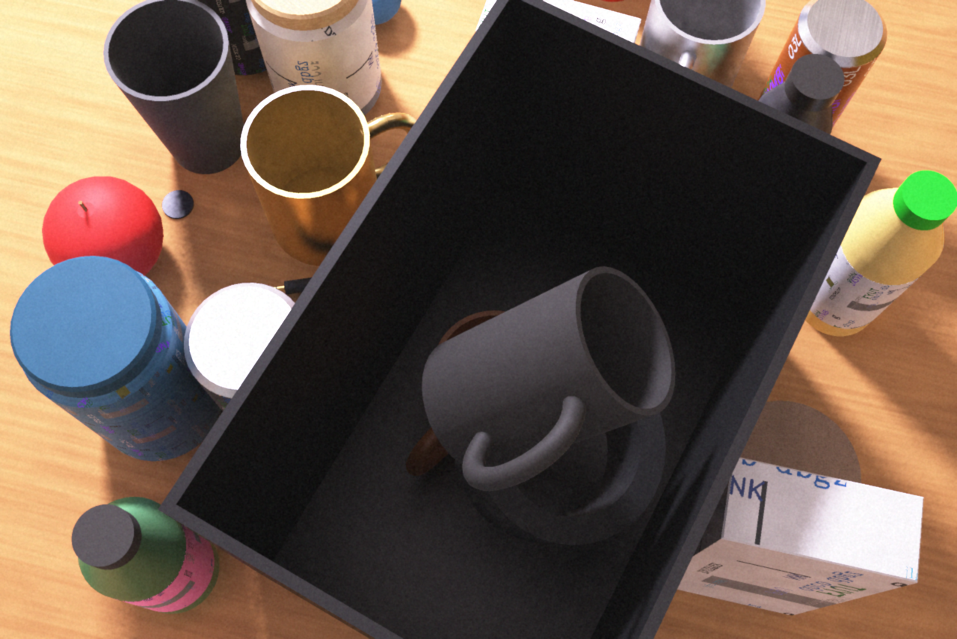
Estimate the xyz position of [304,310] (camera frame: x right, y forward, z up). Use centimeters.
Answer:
(-7.7, 45.7, 0.4)

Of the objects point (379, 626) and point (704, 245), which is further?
point (704, 245)

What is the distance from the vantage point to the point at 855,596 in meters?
0.52

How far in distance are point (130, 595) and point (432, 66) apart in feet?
1.39

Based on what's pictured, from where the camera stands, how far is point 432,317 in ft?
2.25

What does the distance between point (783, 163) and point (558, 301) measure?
0.16 meters

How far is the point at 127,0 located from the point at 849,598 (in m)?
0.64

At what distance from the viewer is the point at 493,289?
0.69 m

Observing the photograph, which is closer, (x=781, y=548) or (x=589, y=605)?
(x=781, y=548)

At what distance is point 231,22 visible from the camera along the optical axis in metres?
0.69

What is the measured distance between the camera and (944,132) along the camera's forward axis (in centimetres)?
74.5

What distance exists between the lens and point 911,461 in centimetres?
66.1

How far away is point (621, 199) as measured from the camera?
0.63 meters

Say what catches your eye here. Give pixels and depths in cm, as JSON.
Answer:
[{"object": "bottle", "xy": [884, 252], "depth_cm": 58.4}]

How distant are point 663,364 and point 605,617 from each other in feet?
0.63

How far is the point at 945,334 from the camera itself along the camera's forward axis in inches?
27.21

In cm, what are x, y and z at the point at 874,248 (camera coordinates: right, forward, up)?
(22.4, 58.7, 4.0)

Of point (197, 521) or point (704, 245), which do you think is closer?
point (197, 521)
